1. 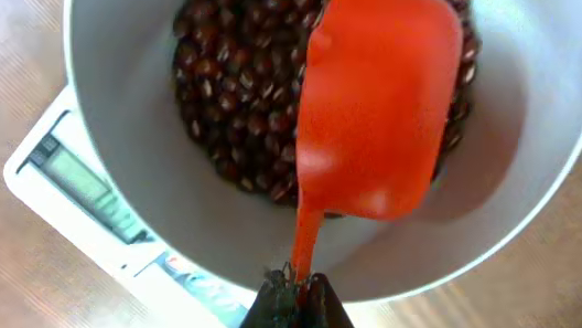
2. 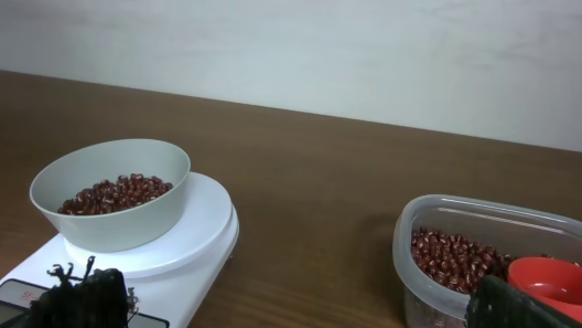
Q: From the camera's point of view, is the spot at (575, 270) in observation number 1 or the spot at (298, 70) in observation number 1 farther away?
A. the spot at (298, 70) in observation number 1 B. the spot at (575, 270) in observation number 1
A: B
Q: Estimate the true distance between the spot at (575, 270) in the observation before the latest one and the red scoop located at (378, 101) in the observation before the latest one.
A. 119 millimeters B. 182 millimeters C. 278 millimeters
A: B
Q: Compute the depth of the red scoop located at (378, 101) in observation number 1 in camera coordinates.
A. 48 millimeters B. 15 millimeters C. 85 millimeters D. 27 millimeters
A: C
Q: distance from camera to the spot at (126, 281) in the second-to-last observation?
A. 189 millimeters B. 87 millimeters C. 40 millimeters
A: A
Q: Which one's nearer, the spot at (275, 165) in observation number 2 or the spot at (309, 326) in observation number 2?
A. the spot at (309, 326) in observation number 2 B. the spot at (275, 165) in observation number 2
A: A
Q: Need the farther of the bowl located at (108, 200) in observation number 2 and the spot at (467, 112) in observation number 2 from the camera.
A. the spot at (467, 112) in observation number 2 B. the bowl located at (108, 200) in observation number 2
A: A
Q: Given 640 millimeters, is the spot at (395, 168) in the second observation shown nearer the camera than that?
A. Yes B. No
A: A
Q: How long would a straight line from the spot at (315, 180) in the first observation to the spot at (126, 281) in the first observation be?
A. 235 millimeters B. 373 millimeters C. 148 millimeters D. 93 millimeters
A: C
